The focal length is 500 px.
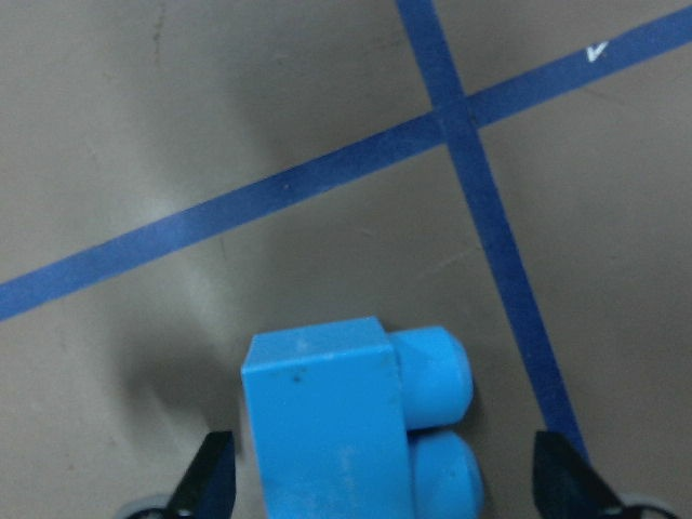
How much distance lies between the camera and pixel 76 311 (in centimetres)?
14.6

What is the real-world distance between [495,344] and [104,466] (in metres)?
0.126

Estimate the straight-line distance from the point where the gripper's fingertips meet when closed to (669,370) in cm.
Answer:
9.4

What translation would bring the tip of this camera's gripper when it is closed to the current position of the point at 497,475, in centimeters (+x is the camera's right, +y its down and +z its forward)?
(3.6, 1.2, 0.3)

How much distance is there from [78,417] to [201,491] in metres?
0.059

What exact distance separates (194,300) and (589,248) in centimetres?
12.1

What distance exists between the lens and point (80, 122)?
13.9 centimetres

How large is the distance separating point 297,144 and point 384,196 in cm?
2.9

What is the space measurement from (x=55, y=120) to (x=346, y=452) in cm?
11.9

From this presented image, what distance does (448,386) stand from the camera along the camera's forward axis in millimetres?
128

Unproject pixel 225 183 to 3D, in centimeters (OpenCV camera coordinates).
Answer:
(-3.5, -2.3, 14.4)

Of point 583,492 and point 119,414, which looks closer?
point 583,492

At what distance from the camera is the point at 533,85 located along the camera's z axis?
0.482ft

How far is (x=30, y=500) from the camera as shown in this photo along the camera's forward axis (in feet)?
0.502

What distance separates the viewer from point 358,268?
15.0 centimetres

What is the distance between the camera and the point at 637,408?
0.163 metres

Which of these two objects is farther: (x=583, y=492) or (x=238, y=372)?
(x=238, y=372)

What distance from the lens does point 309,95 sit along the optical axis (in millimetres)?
143

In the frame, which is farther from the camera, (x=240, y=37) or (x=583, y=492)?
(x=240, y=37)

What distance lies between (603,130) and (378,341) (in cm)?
9.4

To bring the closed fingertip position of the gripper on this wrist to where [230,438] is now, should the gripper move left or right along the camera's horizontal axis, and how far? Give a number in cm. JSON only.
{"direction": "left", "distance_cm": 4.6}

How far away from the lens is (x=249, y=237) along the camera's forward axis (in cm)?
14.7

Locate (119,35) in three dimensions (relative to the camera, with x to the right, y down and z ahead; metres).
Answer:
(-0.063, -0.062, 0.137)

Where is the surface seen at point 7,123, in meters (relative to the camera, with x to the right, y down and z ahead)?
(-0.094, -0.038, 0.138)
